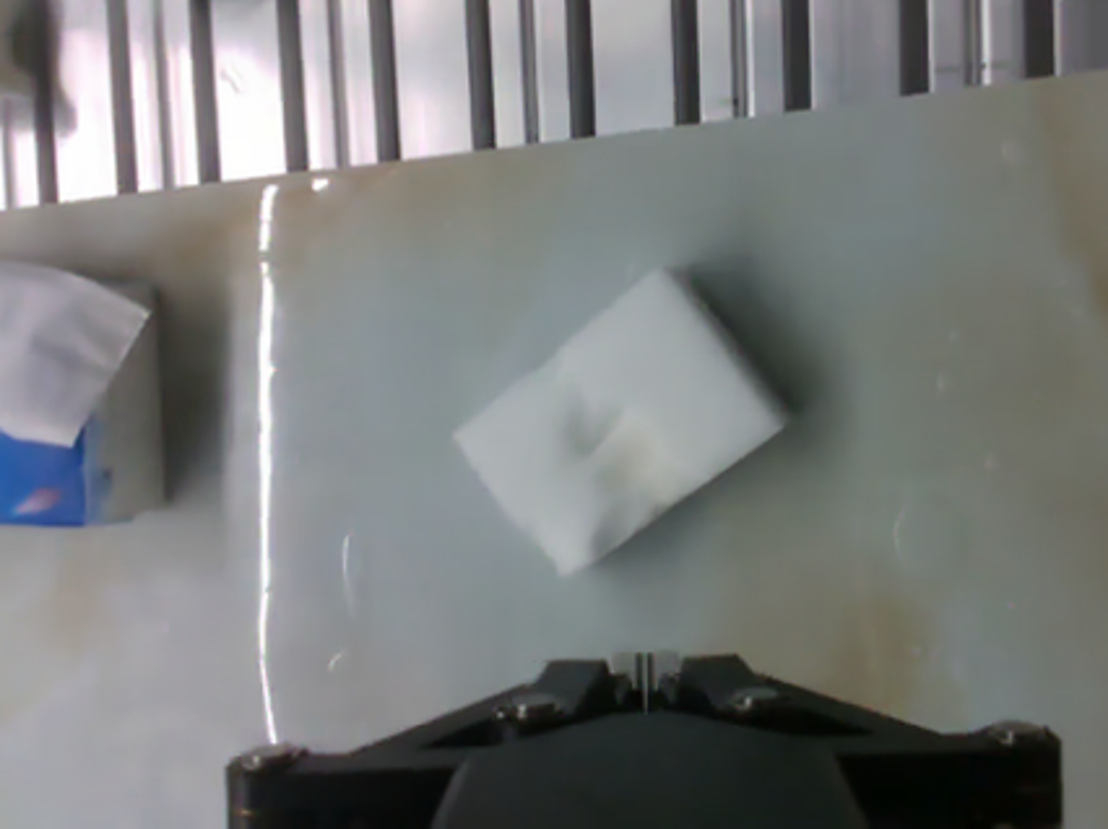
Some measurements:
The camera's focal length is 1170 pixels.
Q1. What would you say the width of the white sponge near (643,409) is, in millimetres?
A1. 67 millimetres

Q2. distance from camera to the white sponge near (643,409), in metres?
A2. 0.403 metres

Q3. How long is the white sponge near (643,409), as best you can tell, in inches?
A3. 3.9 inches

